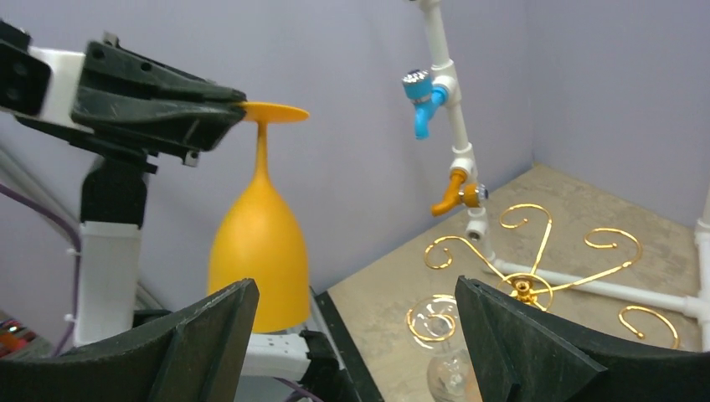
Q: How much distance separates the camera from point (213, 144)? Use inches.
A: I'd estimate 12 in.
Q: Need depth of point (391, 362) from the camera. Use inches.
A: Point (391, 362) sits about 28 in away.
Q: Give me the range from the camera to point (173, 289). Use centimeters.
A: Approximately 79 cm.
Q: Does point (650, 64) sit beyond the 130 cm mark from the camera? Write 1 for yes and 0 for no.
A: 0
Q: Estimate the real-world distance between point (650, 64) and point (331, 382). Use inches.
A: Close to 32 in.
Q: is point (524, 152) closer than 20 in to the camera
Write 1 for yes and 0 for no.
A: 0
